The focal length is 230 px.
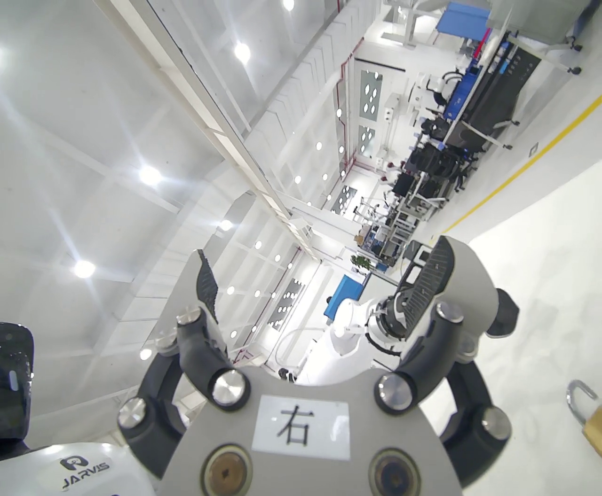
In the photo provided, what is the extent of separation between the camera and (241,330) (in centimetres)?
638.2

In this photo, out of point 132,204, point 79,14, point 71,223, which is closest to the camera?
point 79,14

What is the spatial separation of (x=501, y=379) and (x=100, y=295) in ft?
13.849

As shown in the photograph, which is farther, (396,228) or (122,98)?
(396,228)

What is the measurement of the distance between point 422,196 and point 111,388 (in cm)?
695.0

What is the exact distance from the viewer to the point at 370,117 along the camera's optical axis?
247.60 inches

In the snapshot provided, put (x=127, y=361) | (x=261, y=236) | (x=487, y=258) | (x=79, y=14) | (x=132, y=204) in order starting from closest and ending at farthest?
(x=487, y=258)
(x=79, y=14)
(x=132, y=204)
(x=127, y=361)
(x=261, y=236)

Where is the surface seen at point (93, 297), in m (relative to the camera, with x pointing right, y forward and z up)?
(-2.923, 2.945, -0.881)

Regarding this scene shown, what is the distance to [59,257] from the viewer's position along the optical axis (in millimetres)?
2515

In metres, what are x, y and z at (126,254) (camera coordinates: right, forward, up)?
(-2.540, 3.129, -0.294)

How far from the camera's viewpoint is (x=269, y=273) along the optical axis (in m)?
6.481

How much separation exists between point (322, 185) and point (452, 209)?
3.686m

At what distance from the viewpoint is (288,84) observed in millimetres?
4004

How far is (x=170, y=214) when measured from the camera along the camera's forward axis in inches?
136.42

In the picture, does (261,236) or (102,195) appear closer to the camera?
(102,195)

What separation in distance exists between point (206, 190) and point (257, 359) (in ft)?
16.436

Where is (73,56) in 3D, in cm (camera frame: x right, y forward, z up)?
(-231.0, 197.0, 179.0)

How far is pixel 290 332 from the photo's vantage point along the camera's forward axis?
6219 millimetres

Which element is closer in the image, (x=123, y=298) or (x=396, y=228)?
(x=123, y=298)

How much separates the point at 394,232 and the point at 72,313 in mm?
6537

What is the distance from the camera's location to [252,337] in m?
6.425

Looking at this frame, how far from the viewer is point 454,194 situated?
4345 millimetres

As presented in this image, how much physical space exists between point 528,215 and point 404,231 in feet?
19.621
